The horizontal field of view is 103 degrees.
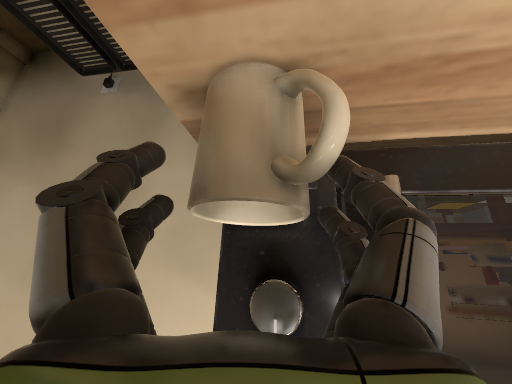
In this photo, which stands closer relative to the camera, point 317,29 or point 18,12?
point 317,29

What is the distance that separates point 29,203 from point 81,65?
561 mm

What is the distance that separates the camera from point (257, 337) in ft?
0.12

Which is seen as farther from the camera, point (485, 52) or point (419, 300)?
point (485, 52)

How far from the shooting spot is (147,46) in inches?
5.04

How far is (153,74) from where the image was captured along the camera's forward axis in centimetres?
14.8

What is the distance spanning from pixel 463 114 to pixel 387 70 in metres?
0.10

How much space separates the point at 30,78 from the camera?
1.06 m

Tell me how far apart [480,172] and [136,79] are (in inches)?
45.39

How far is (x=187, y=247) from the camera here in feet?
2.09

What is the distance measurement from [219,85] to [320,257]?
15.6cm

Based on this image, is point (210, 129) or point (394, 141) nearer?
point (210, 129)

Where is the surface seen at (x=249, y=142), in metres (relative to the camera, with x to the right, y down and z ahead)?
(-0.004, -0.027, 0.111)

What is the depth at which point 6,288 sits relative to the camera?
0.69m

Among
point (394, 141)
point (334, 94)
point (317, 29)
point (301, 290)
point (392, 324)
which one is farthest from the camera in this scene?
point (394, 141)

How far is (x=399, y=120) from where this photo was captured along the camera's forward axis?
184 millimetres

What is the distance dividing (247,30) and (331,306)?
201mm

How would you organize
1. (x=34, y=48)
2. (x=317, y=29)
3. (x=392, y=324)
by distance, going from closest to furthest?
1. (x=392, y=324)
2. (x=317, y=29)
3. (x=34, y=48)

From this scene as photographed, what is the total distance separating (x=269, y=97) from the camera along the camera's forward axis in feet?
0.40

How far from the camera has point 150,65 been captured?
14.1 centimetres

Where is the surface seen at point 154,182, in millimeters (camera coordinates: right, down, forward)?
(-362, -34, 733)

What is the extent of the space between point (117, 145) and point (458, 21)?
0.97 m

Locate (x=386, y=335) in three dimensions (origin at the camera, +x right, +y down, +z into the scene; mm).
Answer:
(25, 27, 39)
